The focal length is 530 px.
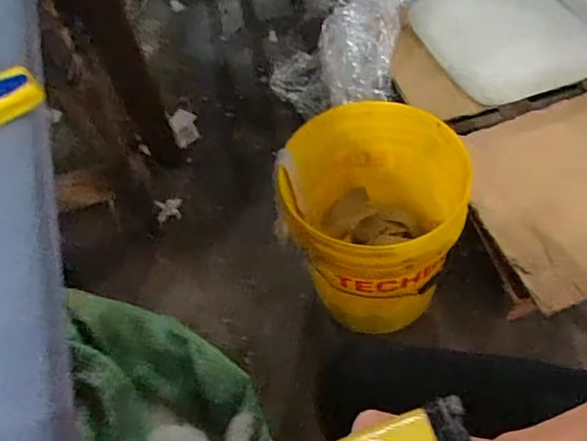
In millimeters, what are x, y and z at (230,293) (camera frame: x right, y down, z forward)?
(-136, 165, 1225)

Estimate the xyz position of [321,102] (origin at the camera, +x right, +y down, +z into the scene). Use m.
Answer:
(0.086, -0.328, 1.525)

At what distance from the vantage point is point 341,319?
111.4cm

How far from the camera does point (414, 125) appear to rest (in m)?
0.979

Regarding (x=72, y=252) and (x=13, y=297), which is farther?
(x=72, y=252)

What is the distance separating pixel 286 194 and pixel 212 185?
500 millimetres

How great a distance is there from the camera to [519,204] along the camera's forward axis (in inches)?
49.60

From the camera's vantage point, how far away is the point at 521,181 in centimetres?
126.5

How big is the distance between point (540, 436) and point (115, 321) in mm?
358

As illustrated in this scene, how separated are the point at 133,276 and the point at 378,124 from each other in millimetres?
670

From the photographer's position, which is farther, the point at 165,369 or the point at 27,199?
the point at 165,369

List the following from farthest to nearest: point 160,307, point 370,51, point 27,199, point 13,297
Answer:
point 370,51 → point 160,307 → point 27,199 → point 13,297

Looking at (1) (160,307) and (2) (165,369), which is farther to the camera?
(1) (160,307)

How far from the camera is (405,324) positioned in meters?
1.107

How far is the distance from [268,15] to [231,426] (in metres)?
1.788

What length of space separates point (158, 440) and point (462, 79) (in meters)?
1.092

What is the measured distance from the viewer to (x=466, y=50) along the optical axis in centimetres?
144.0

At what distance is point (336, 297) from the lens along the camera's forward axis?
3.497 feet

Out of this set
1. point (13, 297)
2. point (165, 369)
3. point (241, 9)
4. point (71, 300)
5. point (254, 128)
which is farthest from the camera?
point (241, 9)

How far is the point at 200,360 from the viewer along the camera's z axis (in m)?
0.543

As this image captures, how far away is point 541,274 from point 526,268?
0.032 m

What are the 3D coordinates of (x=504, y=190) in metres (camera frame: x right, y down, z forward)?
(0.519, -0.074, 1.255)
